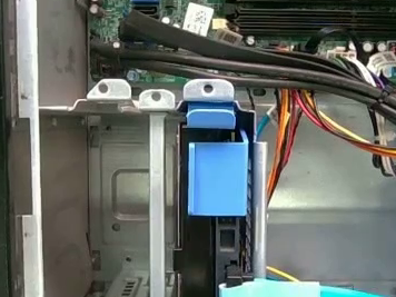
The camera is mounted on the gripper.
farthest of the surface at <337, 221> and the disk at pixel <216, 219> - the surface at <337, 221>
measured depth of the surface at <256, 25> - 28.2 cm
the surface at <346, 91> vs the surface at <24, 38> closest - the surface at <24, 38>
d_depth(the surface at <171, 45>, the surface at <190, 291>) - 6.4 cm
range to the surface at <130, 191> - 31.1 cm
